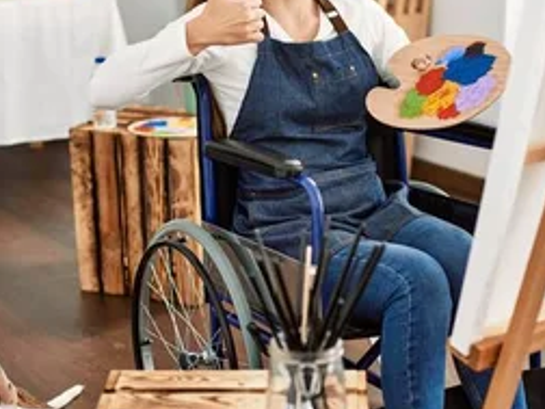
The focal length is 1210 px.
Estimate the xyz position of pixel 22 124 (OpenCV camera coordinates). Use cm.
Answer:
(-96, -31, 475)

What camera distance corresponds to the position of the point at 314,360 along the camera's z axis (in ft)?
5.02

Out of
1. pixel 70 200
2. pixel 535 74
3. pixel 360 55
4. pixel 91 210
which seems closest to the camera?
pixel 535 74

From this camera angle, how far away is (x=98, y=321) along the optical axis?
10.9ft

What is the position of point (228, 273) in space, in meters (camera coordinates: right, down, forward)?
(-0.07, 0.12, 2.02)

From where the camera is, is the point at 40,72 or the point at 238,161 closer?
the point at 238,161

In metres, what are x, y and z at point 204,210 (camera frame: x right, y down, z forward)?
(-0.13, 0.01, 2.31)

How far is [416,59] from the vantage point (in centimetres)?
227

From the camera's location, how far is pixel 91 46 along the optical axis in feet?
15.9

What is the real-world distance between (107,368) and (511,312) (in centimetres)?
155

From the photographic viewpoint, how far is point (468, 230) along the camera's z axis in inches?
92.5

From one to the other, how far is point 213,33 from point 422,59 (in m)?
0.41

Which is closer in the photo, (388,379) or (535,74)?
(535,74)

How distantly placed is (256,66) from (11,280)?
5.50ft

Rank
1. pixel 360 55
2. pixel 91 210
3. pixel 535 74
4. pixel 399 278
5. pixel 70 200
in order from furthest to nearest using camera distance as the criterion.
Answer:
pixel 70 200, pixel 91 210, pixel 360 55, pixel 399 278, pixel 535 74

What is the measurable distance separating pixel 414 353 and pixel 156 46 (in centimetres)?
71

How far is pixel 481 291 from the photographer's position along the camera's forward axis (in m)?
1.63

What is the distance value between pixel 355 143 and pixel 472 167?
224 centimetres

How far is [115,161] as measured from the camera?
3.36 meters

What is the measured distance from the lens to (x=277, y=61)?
7.42ft

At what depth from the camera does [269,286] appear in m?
1.55

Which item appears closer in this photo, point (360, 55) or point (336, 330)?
point (336, 330)

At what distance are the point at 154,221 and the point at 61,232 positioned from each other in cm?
85
